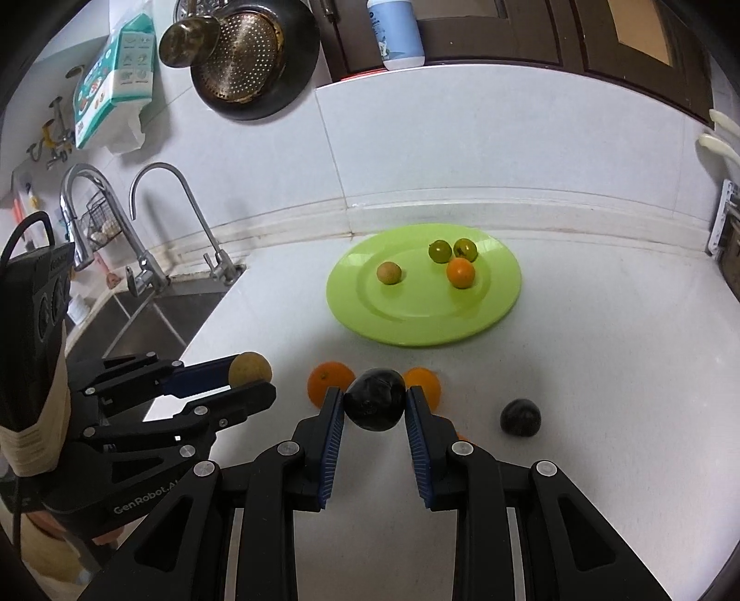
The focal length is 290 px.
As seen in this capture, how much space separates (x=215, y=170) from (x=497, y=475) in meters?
0.57

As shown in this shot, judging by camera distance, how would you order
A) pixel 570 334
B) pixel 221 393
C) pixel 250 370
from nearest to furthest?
1. pixel 221 393
2. pixel 250 370
3. pixel 570 334

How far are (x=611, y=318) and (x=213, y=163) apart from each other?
0.63 m

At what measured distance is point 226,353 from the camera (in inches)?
12.01

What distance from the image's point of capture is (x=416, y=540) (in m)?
0.14

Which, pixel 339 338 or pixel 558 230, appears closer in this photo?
pixel 339 338

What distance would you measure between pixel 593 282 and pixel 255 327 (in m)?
0.41

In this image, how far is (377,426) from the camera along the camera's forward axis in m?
0.11

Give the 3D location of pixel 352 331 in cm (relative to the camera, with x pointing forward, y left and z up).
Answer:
(29.0, 2.2, -1.5)

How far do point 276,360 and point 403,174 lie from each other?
11.92 inches

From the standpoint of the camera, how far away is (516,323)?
25.0cm

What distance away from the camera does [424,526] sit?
5.74 inches

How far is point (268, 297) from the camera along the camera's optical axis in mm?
369

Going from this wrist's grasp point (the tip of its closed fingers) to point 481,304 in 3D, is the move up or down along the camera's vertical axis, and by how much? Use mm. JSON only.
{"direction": "up", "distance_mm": 48}

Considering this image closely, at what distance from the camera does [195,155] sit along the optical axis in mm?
389

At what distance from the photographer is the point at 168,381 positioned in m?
0.13

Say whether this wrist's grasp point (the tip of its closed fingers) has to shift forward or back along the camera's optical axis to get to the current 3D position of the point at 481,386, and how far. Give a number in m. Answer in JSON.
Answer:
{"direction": "forward", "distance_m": 0.085}

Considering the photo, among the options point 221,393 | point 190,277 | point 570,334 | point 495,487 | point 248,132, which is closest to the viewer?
point 495,487

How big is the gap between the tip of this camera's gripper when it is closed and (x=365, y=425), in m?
0.02

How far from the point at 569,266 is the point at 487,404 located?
0.731 feet

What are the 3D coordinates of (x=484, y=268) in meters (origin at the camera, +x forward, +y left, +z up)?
(0.304, -0.126, 0.055)

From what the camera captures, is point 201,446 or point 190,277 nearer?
point 201,446

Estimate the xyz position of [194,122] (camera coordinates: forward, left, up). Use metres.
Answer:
(0.339, 0.316, 0.344)

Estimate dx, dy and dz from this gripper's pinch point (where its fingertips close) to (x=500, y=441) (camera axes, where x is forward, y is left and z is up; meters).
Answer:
(0.048, -0.090, -0.054)

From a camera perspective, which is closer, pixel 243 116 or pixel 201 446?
pixel 201 446

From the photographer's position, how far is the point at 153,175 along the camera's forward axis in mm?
426

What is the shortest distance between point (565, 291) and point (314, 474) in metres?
0.31
